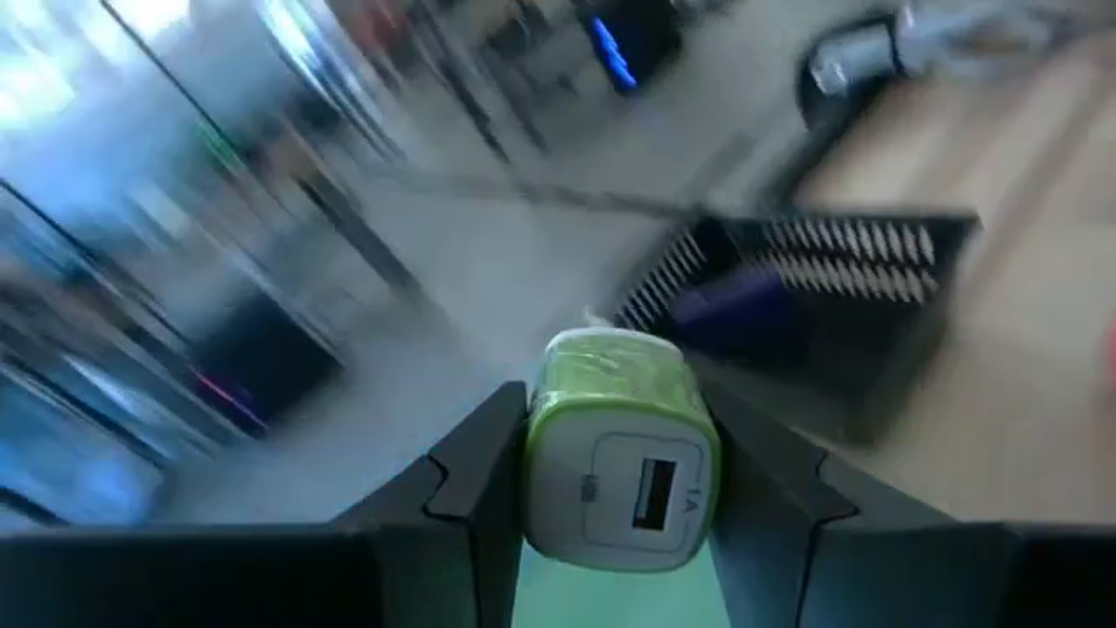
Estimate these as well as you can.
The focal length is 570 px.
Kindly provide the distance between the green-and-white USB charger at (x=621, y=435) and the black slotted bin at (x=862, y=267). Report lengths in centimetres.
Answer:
It's about 26cm.
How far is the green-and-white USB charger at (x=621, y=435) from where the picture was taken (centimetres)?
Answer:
Approximately 8cm.
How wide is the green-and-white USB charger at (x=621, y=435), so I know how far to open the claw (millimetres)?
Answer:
Around 28mm across.
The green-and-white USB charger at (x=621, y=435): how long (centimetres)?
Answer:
About 4cm, I think.
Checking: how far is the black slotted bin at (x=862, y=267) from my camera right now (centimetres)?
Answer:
29cm or so.
